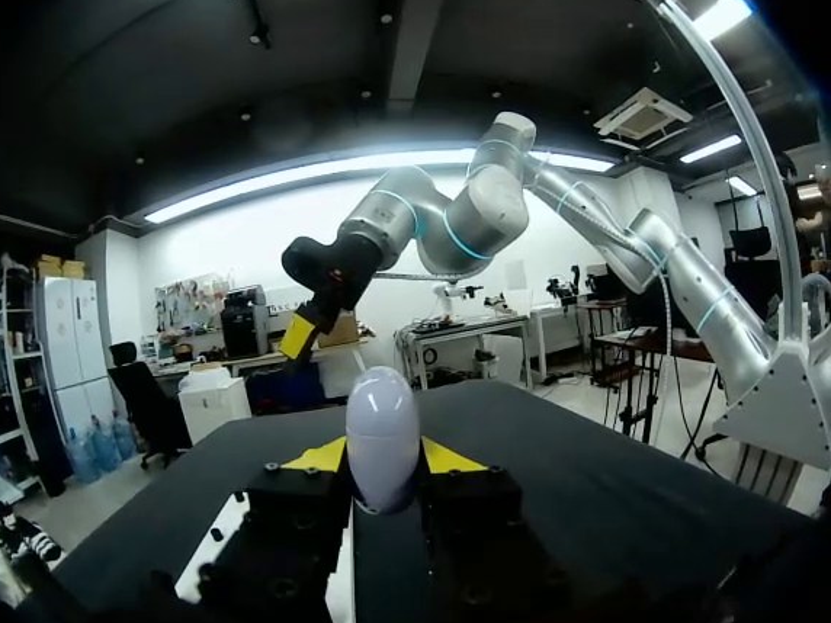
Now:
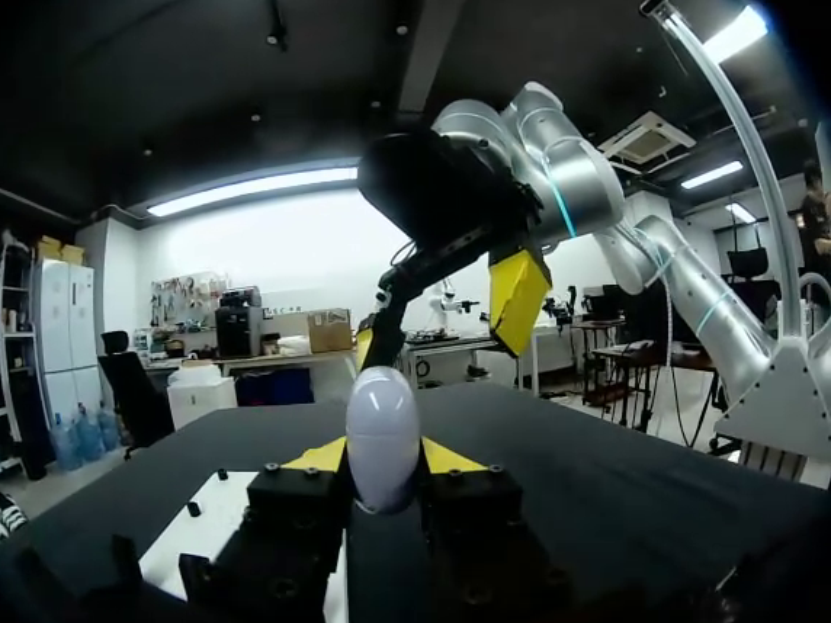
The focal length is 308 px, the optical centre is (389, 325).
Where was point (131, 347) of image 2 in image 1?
[139, 356]
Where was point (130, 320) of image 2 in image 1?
[136, 327]
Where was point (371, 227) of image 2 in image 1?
hidden
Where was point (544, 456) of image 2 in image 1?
[538, 464]
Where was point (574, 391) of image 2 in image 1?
[582, 371]
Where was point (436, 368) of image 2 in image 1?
[443, 354]
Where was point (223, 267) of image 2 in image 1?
[225, 268]
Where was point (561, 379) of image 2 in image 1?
[569, 359]
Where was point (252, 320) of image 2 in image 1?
[257, 318]
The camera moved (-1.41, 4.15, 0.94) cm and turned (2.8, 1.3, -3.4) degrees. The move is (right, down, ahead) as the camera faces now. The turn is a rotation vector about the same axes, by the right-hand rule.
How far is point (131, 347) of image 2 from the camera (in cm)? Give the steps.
Match in image 1: (139, 356)
Lens distortion: too large to triangulate
Estimated depth ~ 270.8 cm
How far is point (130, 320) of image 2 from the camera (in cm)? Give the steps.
Match in image 1: (136, 327)
Lens distortion: too large to triangulate
Estimated depth ~ 278.7 cm
